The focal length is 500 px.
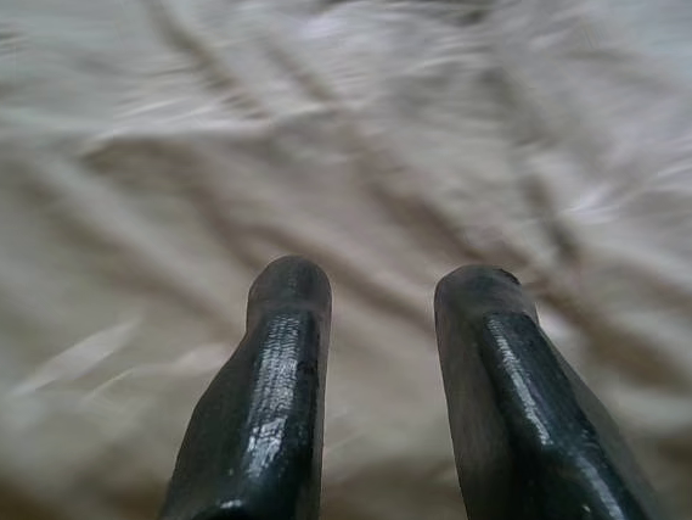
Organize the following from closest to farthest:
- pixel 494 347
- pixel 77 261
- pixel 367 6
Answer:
pixel 494 347 < pixel 77 261 < pixel 367 6

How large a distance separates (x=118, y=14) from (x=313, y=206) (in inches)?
11.62

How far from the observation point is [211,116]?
0.367 metres

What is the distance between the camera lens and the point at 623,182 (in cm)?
28.9

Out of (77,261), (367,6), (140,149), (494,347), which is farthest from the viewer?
(367,6)

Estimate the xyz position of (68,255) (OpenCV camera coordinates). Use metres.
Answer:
(-0.163, -0.003, 0.287)

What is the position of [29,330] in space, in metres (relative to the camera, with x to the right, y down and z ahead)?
(-0.167, 0.037, 0.258)

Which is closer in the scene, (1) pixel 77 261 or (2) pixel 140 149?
(1) pixel 77 261

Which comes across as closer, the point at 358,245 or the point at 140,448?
the point at 140,448

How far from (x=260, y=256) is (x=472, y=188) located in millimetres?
168

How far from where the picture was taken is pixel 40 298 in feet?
0.883

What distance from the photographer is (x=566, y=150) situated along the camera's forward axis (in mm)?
342

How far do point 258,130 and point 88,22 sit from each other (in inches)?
8.61

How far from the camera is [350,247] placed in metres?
0.317

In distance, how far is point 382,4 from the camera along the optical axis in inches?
20.96

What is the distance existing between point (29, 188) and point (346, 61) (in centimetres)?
27.9

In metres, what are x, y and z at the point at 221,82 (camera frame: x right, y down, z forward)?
(-0.101, -0.145, 0.399)

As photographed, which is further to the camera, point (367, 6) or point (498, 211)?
point (367, 6)

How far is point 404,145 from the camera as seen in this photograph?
382 mm

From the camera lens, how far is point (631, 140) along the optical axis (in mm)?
297

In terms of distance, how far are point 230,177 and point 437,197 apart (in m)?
0.146

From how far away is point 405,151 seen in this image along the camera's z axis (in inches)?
14.87

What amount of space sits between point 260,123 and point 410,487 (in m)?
0.266
